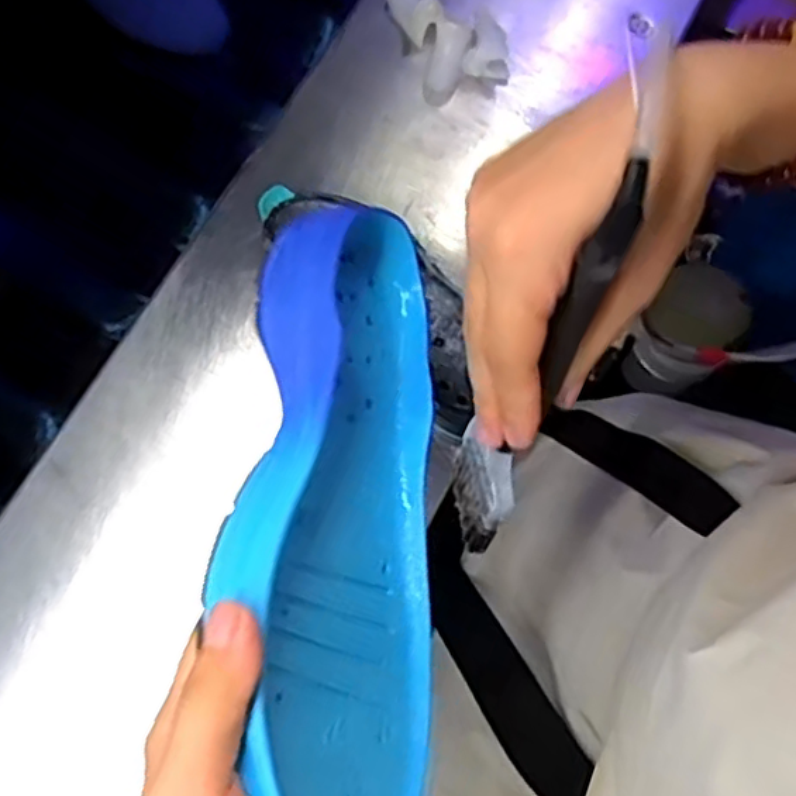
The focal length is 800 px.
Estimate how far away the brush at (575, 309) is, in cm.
26.2
